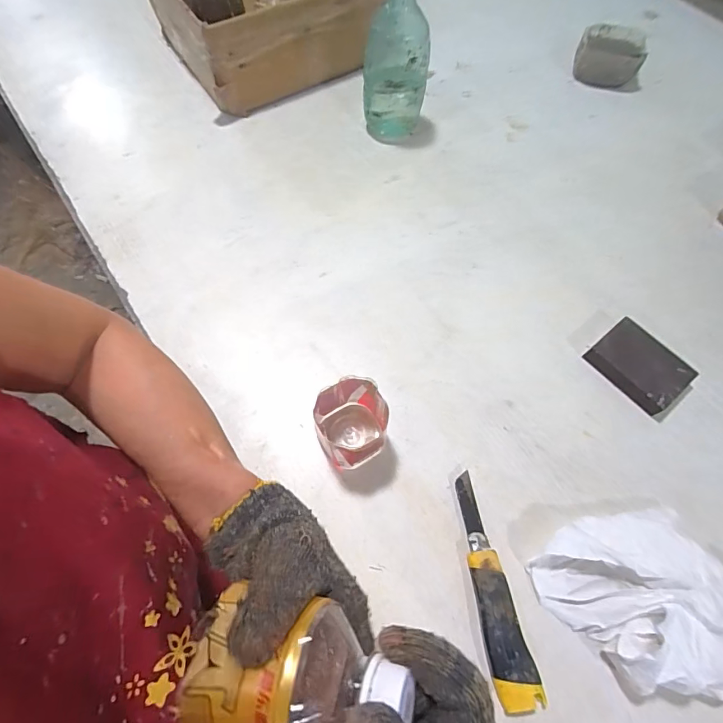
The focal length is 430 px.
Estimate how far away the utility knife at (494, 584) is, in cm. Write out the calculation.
Edge pixels: (454, 481), (531, 713)
Real span across the view ≈ 23.2 cm
Span in the image = √((531 − 454)² + (713 − 481)²) = 244 px
Distance from the camera = focal length × real span / span in the image = 430 × 23.2 / 244 = 40.9 cm
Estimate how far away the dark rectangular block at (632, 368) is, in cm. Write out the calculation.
Edge pixels: (604, 333), (681, 399)
Real span across the view ≈ 11.8 cm
Span in the image = √((681 − 604)² + (399 − 333)²) = 101 px
Distance from the camera = focal length × real span / span in the image = 430 × 11.8 / 101 = 50.2 cm
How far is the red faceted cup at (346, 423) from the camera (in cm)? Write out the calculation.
Edge pixels: (350, 376), (350, 470)
Real span across the view ≈ 9.5 cm
Span in the image = 470 − 376 = 94 px
Distance from the camera = focal length × real span / span in the image = 430 × 9.5 / 94 = 43.5 cm
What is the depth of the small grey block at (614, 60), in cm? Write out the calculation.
Edge pixels: (574, 55), (647, 55)
Real span across the view ≈ 12.4 cm
Span in the image = 647 − 574 = 73 px
Distance from the camera = focal length × real span / span in the image = 430 × 12.4 / 73 = 73.0 cm
